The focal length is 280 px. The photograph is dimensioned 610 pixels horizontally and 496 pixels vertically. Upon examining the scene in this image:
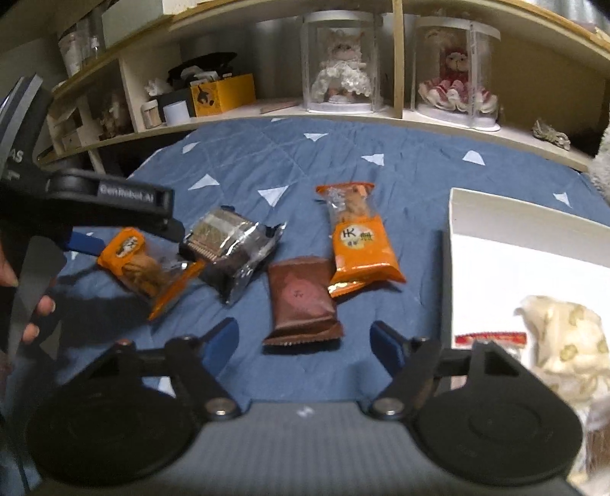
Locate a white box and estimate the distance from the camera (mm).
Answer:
(496, 244), 240 mm

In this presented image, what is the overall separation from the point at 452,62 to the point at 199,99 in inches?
23.90

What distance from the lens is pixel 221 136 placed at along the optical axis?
46.1 centimetres

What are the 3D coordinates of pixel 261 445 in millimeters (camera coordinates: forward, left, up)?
(46, 8, -36)

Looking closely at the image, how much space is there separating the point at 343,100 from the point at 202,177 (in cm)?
33.2

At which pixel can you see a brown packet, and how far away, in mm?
(299, 301), 204 mm

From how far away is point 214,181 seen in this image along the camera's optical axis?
0.344 m

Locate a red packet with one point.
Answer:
(492, 338)

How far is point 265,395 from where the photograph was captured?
0.167 metres

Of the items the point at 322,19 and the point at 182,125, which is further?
the point at 182,125

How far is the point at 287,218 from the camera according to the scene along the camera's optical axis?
28.4 centimetres

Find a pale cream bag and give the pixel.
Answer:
[564, 343]

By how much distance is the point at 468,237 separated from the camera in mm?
252

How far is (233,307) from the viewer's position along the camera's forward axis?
218 millimetres

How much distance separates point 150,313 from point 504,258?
0.320 meters

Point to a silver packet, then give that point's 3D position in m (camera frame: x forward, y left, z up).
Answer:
(229, 248), at (0.223, 0.061, 0.009)

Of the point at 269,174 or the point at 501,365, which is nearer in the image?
the point at 501,365

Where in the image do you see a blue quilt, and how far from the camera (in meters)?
(400, 179), 0.322 meters

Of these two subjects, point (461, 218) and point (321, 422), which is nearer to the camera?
point (321, 422)

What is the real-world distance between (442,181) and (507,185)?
0.341 ft

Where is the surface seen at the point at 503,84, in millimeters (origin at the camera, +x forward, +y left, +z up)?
(487, -508, 447)

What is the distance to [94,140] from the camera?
804 millimetres

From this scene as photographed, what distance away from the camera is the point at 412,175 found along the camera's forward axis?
1.079ft
